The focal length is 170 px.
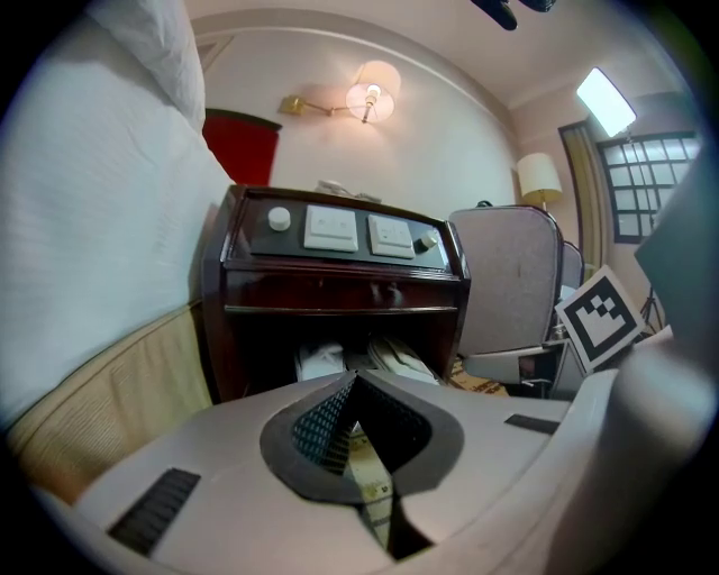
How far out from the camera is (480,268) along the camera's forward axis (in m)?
0.618

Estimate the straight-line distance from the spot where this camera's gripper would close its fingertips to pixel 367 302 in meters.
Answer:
0.178

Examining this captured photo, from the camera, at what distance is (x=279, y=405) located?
0.067 meters

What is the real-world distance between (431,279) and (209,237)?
0.391 meters

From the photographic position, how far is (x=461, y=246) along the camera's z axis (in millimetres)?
366

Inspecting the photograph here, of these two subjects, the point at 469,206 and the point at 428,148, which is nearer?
the point at 428,148

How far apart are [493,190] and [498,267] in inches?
44.39

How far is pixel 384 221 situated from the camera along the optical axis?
0.318m

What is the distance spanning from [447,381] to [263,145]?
3.675 feet

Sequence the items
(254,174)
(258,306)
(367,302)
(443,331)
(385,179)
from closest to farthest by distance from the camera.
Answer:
(258,306) → (367,302) → (443,331) → (254,174) → (385,179)

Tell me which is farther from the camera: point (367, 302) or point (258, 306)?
point (367, 302)

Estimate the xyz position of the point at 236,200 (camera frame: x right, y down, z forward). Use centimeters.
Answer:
(-19.9, -14.4, 24.0)

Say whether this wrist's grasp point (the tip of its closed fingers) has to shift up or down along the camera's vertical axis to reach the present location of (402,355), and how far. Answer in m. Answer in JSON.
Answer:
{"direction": "down", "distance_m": 0.115}

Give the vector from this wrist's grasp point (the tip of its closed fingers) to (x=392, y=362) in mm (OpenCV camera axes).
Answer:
(82, 123, 251)

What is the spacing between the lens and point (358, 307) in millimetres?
282

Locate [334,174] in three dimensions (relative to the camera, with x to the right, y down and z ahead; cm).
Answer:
(-8.9, -52.3, 72.3)

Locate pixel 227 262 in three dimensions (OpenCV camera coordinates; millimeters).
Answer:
(-182, -32, 213)

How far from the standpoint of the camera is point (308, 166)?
683 mm

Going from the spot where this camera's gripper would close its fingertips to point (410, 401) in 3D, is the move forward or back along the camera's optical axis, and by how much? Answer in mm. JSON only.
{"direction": "back", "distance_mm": 42}

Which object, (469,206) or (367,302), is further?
(469,206)

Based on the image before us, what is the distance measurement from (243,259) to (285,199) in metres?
0.139

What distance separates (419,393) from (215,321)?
0.278 m

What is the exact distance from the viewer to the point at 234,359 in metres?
0.245

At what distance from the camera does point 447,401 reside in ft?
0.208

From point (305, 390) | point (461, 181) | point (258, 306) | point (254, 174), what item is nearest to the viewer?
point (305, 390)

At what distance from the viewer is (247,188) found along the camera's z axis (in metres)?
0.254
